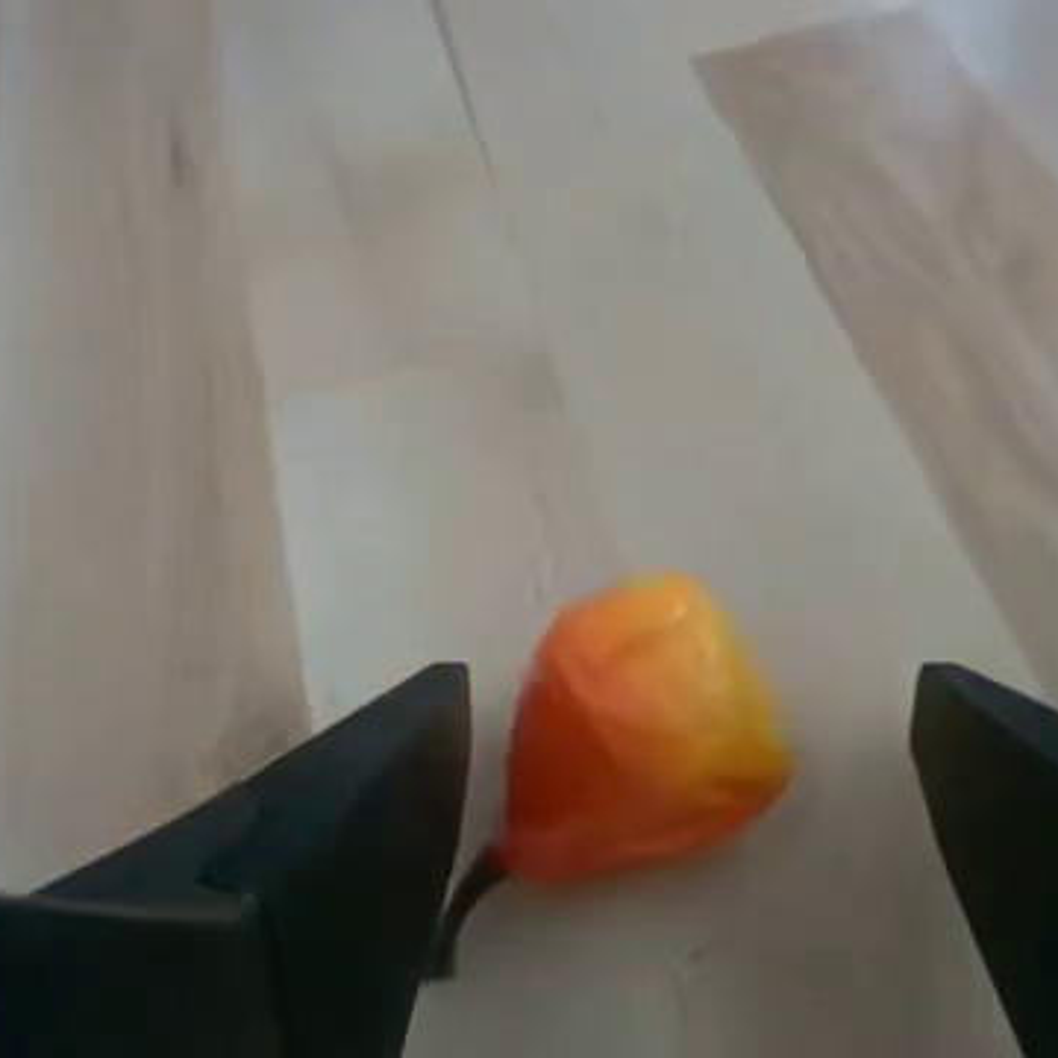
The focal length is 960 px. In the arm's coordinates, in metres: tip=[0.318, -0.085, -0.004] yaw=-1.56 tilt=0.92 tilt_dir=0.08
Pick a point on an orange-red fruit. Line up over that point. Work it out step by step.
Orange-red fruit: at (633, 730)
Spot straight below the gripper: (711, 704)
Offset right in the image ≈ -0.008 m
Offset up in the image ≈ -0.008 m
Image right, in the arm's axes = (cos(yaw), sin(yaw)) = (cos(-1.56), sin(-1.56)) = (0.011, -1.000)
Image up, in the arm's axes = (-sin(yaw), cos(yaw)) = (1.000, 0.011)
Move = offset right × image right + offset up × image up = -0.008 × (0.011, -1.000) + (-0.008) × (1.000, 0.011) = (-0.008, 0.008) m
Goal = tip + move = (0.318, -0.085) + (-0.008, 0.008) = (0.310, -0.077) m
Distance to move = √((-0.008)² + 0.008²) = 0.011 m
Already lined up (within 0.02 m)? 0.011 < 0.02, so yes
